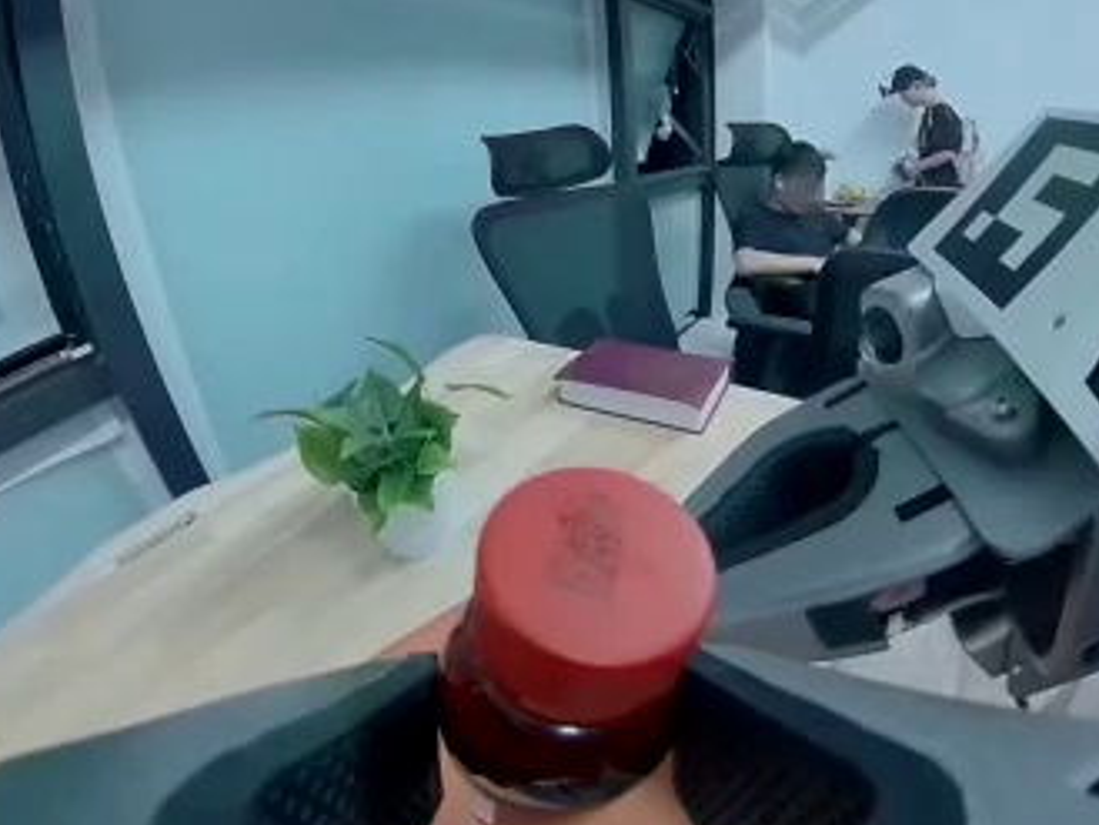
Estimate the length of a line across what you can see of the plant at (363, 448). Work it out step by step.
Actual size ≈ 12.3 cm
Opposite edges: (323, 479), (429, 398)
Apparent size = √((429 − 323)² + (479 − 398)²) = 133 px
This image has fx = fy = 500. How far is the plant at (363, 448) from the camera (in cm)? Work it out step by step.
Distance = focal length × actual size / apparent size = 500 × 12.3 / 133 = 46.2 cm
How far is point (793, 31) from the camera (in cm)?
236.7
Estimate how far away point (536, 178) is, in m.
1.133
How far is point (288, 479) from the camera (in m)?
0.631
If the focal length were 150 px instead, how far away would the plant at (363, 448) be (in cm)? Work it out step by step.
Distance = focal length × actual size / apparent size = 150 × 12.3 / 133 = 13.9 cm
